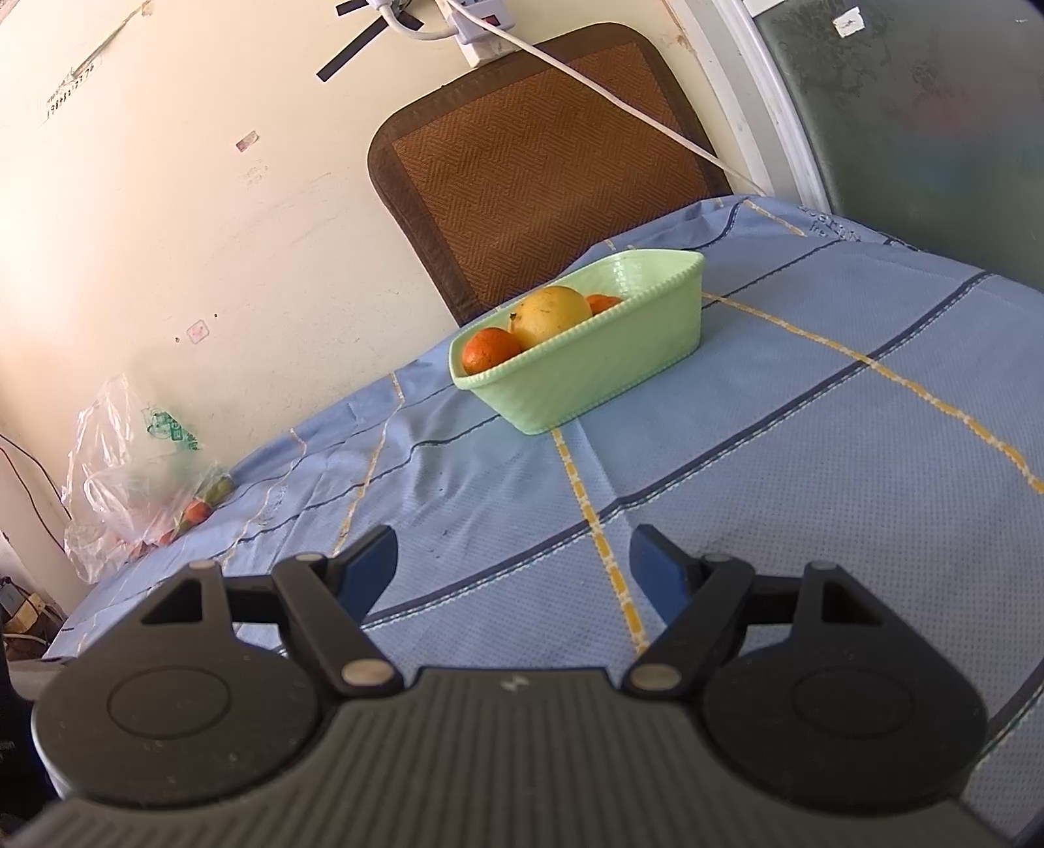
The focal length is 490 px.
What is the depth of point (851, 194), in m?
0.395
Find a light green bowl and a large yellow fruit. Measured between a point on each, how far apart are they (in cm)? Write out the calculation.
Light green bowl: pixel (618, 348), depth: about 27.1 cm
Large yellow fruit: pixel (549, 310), depth: about 31.9 cm
Difference across the image: about 4.8 cm
Depth difference = 31.9 - 27.1 = 4.8 cm
Distance = sqrt(difference across the image^2 + depth difference^2) = sqrt(4.8^2 + 4.8^2) = 6.8 cm
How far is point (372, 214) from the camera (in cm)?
53.0
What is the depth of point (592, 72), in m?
0.459
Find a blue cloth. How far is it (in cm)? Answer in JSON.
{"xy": [770, 449], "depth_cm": 18.6}
